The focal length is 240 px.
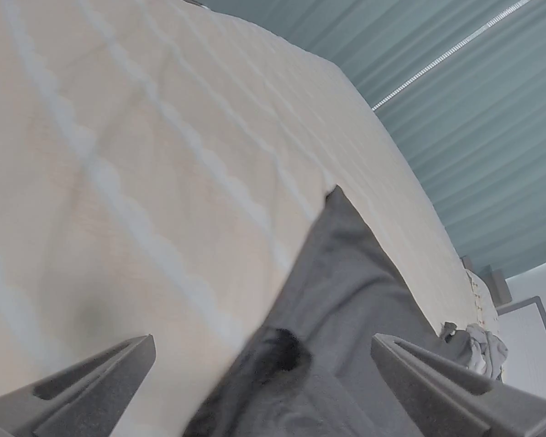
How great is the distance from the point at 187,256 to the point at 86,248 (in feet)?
0.185

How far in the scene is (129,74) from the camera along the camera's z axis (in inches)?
6.19

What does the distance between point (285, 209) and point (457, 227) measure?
1.823 meters

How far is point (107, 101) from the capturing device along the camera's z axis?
5.28 inches

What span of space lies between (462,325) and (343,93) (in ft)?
2.981

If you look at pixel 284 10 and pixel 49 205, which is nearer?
pixel 49 205

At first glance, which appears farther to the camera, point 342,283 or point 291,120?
point 291,120

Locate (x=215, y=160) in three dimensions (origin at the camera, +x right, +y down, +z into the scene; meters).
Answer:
(-0.046, -0.047, 0.183)

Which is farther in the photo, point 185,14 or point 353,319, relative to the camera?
point 185,14

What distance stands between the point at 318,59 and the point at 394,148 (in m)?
0.548

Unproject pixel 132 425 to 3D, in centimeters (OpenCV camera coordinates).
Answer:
(-6.3, 9.5, 7.4)

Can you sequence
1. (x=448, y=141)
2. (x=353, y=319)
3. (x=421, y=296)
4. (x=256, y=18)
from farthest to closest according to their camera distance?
(x=256, y=18) → (x=448, y=141) → (x=421, y=296) → (x=353, y=319)

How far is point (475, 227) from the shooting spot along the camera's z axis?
1.409 meters

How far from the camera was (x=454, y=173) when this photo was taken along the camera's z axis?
132.4 centimetres

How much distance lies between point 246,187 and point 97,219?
11.6cm

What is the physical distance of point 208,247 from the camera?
0.147 metres

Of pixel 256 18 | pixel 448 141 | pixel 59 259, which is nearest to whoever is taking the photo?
pixel 59 259

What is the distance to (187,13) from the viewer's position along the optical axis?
0.919 feet

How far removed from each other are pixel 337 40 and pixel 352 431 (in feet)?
5.782

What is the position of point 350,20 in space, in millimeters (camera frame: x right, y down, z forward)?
(496, -1229, 1185)

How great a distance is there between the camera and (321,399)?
0.463 ft

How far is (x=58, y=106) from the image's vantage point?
106 millimetres

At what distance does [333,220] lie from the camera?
0.255 meters
